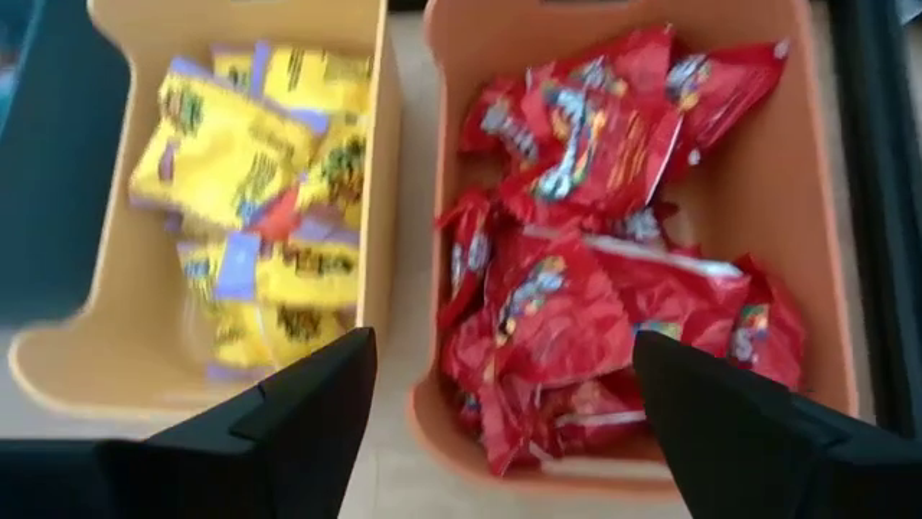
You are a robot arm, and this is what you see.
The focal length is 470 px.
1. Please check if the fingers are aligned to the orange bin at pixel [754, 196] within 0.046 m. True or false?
false
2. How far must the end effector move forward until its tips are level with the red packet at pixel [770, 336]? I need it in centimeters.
approximately 4.0 cm
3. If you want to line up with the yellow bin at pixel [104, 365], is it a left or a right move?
left
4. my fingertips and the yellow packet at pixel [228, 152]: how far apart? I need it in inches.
approximately 7.3 in
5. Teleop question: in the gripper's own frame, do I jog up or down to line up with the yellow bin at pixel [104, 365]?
down
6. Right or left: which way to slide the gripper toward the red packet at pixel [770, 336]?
right
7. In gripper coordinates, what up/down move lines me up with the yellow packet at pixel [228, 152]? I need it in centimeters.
up: 2.6 cm
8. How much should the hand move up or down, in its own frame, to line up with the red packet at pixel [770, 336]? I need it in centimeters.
down: 2.2 cm
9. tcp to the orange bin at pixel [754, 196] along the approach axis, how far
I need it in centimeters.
approximately 9.3 cm
